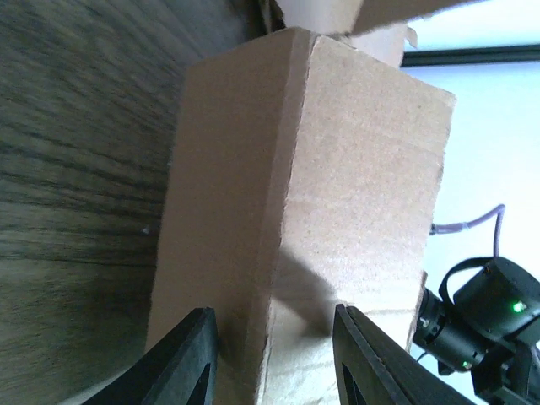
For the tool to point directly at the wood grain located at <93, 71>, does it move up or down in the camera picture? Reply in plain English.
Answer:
The answer is up.
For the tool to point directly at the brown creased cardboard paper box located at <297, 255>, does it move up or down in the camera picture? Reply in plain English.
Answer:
The answer is up.
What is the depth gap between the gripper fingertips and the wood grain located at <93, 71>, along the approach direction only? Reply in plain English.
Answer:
Around 10.0 centimetres forward.
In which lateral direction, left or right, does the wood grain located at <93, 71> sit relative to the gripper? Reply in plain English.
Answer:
The answer is left.
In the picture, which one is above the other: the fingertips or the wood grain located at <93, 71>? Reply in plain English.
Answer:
The wood grain located at <93, 71> appears above the fingertips in the picture.
